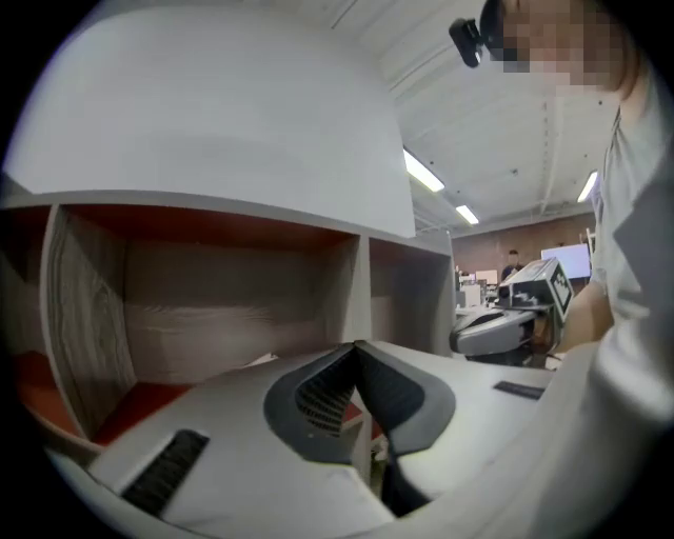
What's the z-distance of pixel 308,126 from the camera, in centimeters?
Roughly 30 centimeters.
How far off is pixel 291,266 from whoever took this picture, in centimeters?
It's about 25 centimeters away.
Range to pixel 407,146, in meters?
1.67 meters.
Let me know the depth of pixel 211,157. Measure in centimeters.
Estimated at 19 centimeters.
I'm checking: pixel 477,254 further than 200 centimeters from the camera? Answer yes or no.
Yes
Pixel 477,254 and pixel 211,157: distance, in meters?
About 5.25 meters apart.
